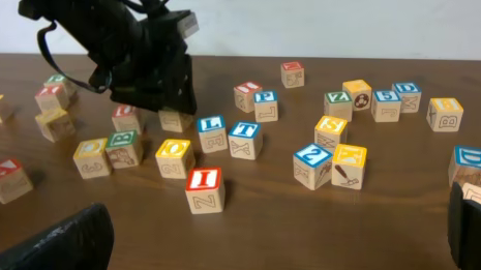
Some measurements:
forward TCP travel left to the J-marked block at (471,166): 20 centimetres
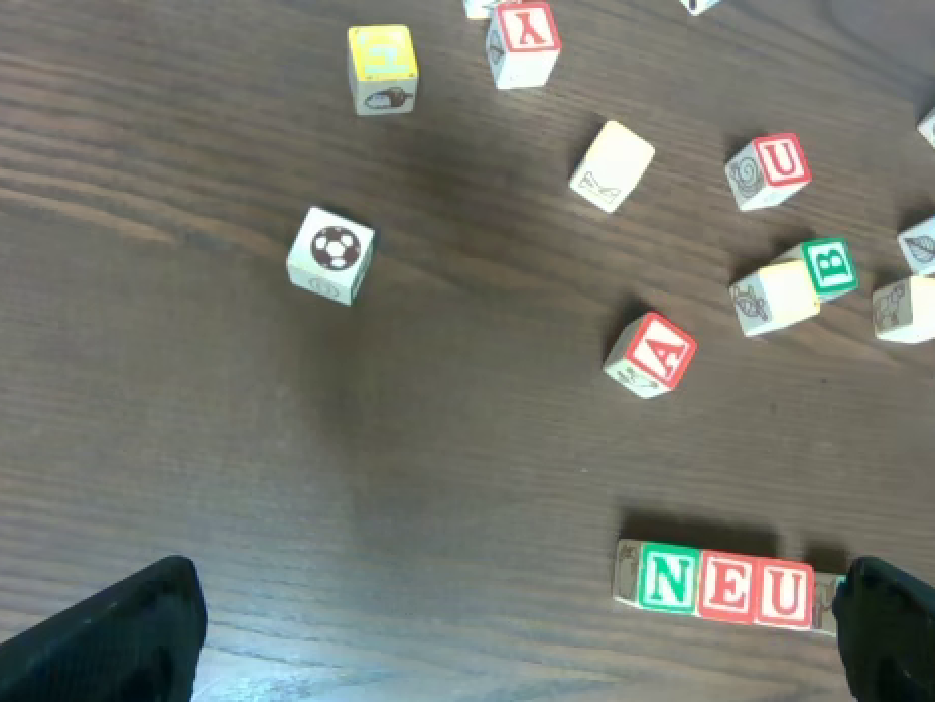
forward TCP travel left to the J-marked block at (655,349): 22 centimetres
